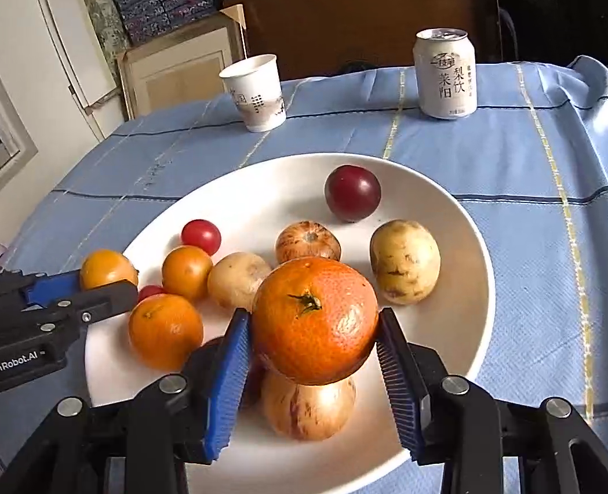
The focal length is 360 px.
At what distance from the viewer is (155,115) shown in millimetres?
601

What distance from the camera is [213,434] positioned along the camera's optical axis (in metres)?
0.068

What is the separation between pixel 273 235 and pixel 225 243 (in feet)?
0.130

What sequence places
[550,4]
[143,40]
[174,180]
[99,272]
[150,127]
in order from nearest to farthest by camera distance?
[99,272]
[174,180]
[150,127]
[550,4]
[143,40]

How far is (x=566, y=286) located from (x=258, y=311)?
18.8 cm

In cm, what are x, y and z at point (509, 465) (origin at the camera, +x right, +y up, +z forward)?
(9.5, -10.5, 12.5)

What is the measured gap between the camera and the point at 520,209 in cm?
23.1

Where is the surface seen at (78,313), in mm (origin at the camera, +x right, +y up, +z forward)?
(-112, -34, 150)

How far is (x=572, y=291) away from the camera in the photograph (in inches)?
6.83

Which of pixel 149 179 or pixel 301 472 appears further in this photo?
pixel 149 179

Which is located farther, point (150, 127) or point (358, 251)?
point (150, 127)

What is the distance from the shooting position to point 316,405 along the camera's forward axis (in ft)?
0.463

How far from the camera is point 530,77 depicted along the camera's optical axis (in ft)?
1.146

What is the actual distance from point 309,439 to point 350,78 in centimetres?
46.5

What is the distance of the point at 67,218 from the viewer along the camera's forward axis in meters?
0.416

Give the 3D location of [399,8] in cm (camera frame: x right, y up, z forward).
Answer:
(29.4, 74.4, 91.0)

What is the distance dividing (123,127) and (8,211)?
854mm

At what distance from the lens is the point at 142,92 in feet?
4.330

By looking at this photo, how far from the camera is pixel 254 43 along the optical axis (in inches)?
44.59

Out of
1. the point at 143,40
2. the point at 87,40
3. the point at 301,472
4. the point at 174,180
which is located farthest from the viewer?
the point at 143,40

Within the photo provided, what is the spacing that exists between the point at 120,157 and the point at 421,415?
57.4 centimetres

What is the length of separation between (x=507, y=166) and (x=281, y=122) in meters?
0.277
